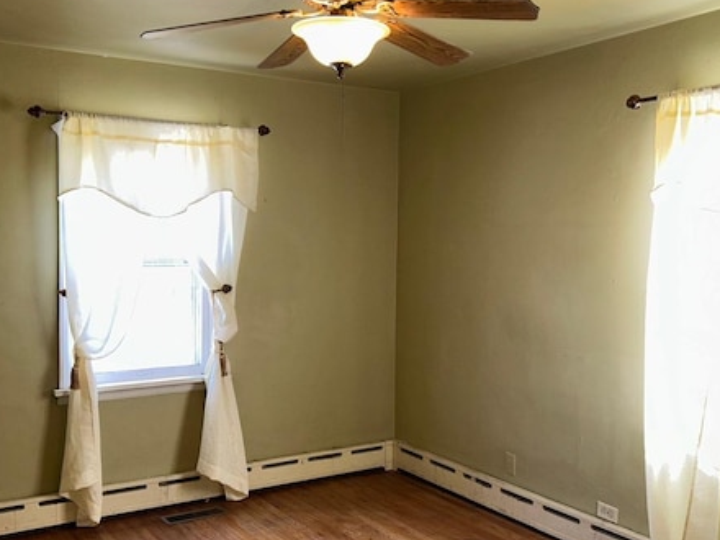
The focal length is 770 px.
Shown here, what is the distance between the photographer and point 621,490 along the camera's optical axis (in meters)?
3.66

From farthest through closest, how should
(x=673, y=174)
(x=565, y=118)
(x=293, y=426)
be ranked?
(x=293, y=426) → (x=565, y=118) → (x=673, y=174)

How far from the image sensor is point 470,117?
14.7 ft

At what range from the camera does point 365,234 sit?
5012 mm

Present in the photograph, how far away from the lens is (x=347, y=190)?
492cm

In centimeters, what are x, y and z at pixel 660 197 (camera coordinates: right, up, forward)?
(127, 31, 327)

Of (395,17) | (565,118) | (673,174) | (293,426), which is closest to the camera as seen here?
(395,17)

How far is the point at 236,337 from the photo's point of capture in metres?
4.56

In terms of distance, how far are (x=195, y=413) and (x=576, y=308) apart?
2.21m

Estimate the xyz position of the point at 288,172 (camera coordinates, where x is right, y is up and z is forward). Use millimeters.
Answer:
(-438, 597, 4697)

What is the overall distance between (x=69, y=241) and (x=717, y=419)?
10.2 ft

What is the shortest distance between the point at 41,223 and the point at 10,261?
24 centimetres

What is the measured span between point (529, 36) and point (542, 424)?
6.47 feet

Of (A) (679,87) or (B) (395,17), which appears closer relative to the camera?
(B) (395,17)

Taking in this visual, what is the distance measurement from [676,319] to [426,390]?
1993 mm

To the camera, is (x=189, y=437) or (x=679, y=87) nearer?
(x=679, y=87)

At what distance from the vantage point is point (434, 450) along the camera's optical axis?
15.9 feet

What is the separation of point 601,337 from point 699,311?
672mm

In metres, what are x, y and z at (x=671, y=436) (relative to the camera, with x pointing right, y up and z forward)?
(1.29, -0.69, 3.20)

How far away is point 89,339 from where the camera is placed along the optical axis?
398 centimetres

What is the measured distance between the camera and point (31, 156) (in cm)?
389

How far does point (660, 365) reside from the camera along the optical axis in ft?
10.7
